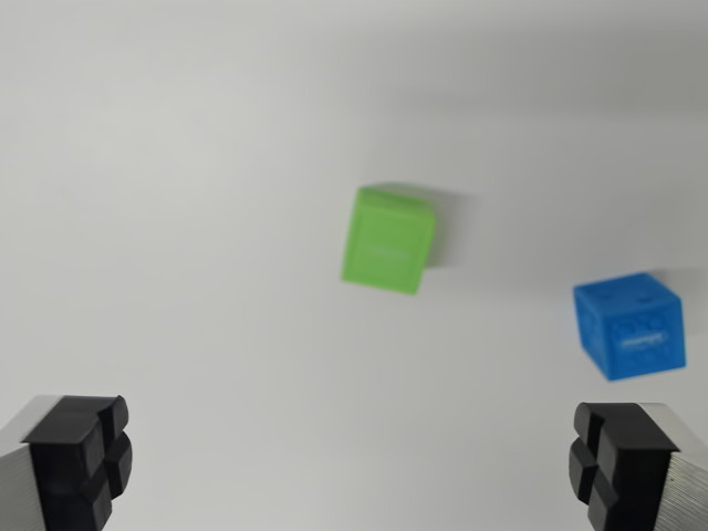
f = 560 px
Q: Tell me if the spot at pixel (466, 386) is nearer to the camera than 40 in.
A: Yes
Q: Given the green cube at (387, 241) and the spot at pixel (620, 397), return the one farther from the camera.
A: The spot at pixel (620, 397)
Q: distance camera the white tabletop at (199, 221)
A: 16.7 in
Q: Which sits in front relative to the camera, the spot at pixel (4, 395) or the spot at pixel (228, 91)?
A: The spot at pixel (228, 91)
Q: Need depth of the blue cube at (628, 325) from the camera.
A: 15.1 in
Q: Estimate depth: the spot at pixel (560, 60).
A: 15.0 in
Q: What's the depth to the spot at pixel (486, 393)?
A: 18.3 in
